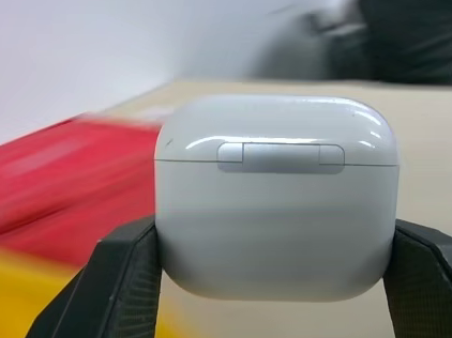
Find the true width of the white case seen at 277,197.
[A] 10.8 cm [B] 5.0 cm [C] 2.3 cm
B
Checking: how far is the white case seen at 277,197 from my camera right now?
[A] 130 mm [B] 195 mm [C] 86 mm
C
